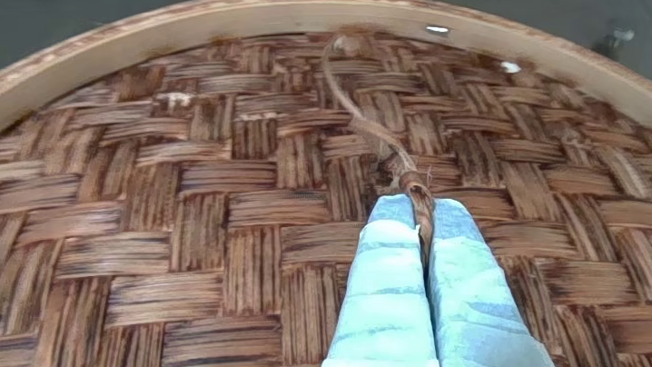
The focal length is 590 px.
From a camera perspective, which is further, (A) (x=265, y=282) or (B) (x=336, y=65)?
(B) (x=336, y=65)

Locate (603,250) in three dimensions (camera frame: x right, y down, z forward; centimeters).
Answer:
(7.9, 1.9, 16.1)

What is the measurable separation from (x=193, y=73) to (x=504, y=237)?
11.7 centimetres

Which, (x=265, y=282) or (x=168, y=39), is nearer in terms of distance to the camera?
(x=265, y=282)

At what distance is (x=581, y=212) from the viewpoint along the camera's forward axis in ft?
0.56

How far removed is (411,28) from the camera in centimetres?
22.3

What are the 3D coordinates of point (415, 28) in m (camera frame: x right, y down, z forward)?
(0.034, -0.057, 0.223)

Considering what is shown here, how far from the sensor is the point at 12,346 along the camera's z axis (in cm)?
13.6

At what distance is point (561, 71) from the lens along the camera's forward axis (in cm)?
20.9

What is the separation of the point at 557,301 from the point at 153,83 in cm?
14.4

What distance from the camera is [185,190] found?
17.2 centimetres

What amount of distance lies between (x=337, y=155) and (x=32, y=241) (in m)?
0.09

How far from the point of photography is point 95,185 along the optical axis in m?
0.17

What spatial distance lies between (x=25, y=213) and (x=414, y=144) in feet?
0.37

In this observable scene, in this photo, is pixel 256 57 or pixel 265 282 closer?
pixel 265 282

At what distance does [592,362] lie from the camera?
0.14m

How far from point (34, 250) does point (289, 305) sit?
0.223 ft

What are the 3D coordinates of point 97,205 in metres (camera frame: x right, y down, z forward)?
(-0.062, 0.007, 0.167)

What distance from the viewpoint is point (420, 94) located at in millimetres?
201

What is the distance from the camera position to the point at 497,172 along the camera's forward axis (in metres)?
0.18

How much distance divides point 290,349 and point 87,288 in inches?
2.10
